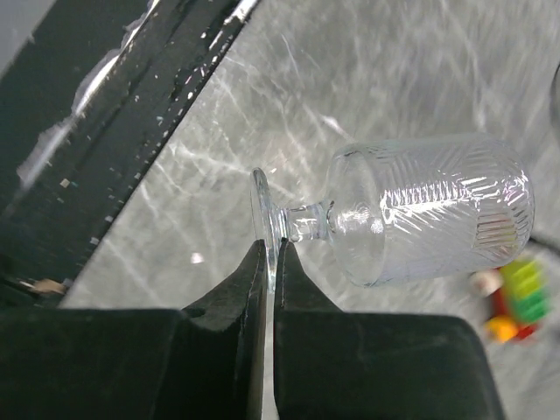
The photo places the spot at (x=520, y=132) at a depth of 40.6 cm.
distance from the spot at (x=325, y=17) to the spot at (x=286, y=132) is roughly 11.6 cm
The estimated depth of the spot at (x=24, y=290) from the camera is 26.1 cm.
The spot at (x=108, y=184) has a depth from the camera of 27.4 cm.
The 3D distance between the spot at (x=40, y=234) and the spot at (x=108, y=184) comes to 6.2 cm.
Of the two, the spot at (x=40, y=234) and the spot at (x=325, y=17), the one nearest the camera is the spot at (x=40, y=234).
